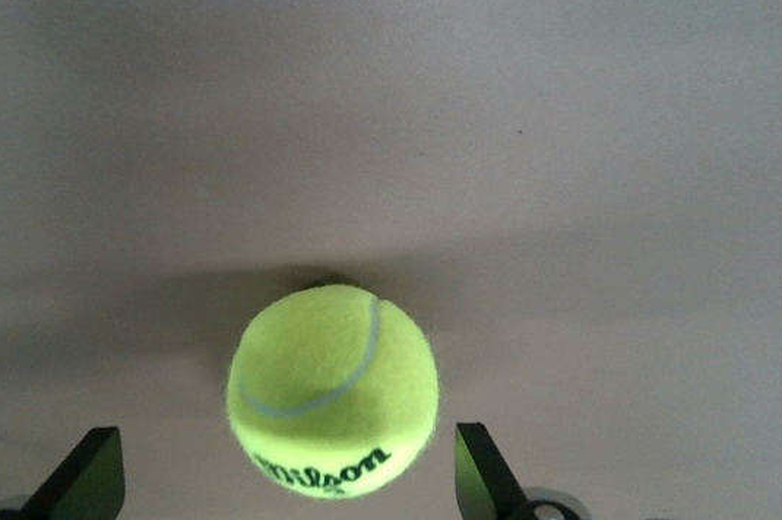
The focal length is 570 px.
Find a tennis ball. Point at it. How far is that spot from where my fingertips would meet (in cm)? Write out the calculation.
Where the fingertips would meet: pixel (289, 436), depth ≈ 16.4 cm
Tennis ball: pixel (333, 387), depth ≈ 16.4 cm
Forward = object depth − fingertip depth = 16.4 − 16.4 = 0.0 cm
Right of the fingertips ≈ 1.3 cm
Down from the fingertips ≈ -1.4 cm
Straight-line distance = √(forward² + right² + down²) = √(0.0² + 1.3² + (-1.4)²) = 1.9 cm
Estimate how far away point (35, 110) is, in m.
0.170
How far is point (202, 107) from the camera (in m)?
0.172
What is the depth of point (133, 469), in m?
0.244
